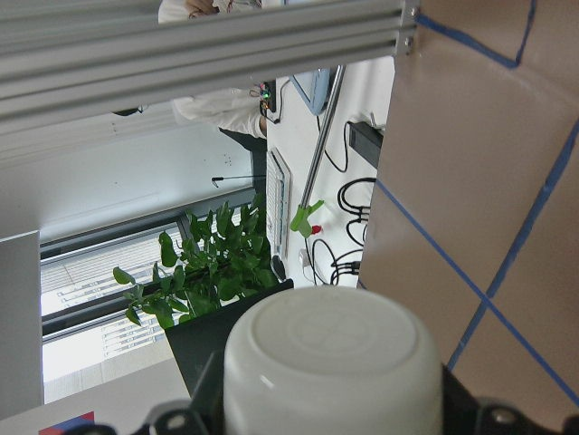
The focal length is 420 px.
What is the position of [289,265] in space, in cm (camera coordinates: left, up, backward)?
(0.5, -17.6, -153.0)

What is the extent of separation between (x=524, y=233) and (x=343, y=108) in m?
0.49

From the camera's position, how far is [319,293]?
13.6 centimetres

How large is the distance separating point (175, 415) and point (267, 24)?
366mm

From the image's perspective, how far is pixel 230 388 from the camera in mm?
113

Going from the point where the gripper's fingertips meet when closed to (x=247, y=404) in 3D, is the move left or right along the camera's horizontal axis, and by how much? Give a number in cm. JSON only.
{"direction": "left", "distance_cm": 2.3}

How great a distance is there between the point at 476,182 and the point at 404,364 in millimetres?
393

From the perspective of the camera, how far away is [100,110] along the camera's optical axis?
37.6 centimetres

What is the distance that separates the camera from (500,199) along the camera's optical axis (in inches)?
16.84

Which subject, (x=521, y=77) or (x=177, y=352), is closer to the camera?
(x=521, y=77)

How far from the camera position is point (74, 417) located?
2.38 m

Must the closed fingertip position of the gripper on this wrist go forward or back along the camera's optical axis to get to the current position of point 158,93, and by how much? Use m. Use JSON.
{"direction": "forward", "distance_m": 0.229}

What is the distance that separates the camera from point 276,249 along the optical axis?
1.54 m

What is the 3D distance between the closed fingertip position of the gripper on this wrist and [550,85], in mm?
319

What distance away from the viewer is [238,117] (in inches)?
62.61

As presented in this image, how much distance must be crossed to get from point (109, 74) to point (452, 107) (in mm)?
343

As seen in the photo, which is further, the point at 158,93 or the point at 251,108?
the point at 251,108

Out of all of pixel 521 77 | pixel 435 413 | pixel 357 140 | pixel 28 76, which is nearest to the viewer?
pixel 435 413

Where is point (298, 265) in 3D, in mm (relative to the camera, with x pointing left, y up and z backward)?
(-26, -162, -1412)

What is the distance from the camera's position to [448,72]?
0.44 m

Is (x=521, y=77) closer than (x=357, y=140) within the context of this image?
Yes

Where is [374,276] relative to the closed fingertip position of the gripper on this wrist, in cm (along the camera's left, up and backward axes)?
(-13.5, -4.6, -58.0)

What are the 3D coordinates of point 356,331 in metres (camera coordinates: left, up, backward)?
(-0.018, -0.032, -0.118)

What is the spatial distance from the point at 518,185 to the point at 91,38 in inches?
15.94

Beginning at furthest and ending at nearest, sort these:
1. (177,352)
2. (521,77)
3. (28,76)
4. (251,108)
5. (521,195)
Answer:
(251,108) → (177,352) → (521,195) → (521,77) → (28,76)

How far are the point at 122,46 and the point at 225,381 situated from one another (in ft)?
1.08

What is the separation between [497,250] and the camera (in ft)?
1.48
